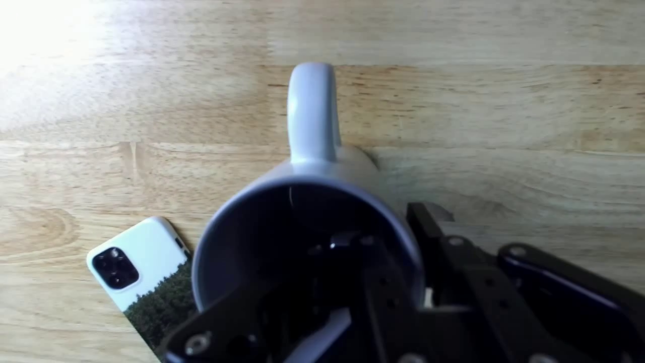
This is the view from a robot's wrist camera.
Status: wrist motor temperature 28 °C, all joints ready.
Q1. If I drew a straight line from point (422, 86) to the phone at pixel (144, 261), how long would it be? Answer in cm.
A1. roughly 23.2 cm

Q2. Need depth of the phone at pixel (144, 261) from the camera. Answer in cm.
A2. roughly 27.4 cm

Q3. If I drew a straight line from point (444, 302) to point (547, 139), how long would it be? Answer in cm.
A3. roughly 16.1 cm

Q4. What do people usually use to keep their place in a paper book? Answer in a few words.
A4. A bookmark

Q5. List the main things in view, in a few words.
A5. Mug, phone, black gripper, wooden surface

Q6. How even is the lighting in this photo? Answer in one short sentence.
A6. It is uneven, with a washed-out bright patch at the top left and deep shadow around the gripper.

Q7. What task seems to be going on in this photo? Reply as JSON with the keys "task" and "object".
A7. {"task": "reaching for or handling an object", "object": "white mug"}

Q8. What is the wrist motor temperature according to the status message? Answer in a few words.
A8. 28 °C

Q9. Looking at this photo, is point (306, 43) or point (444, 302) farther from where the picture was taken?
A9. point (306, 43)

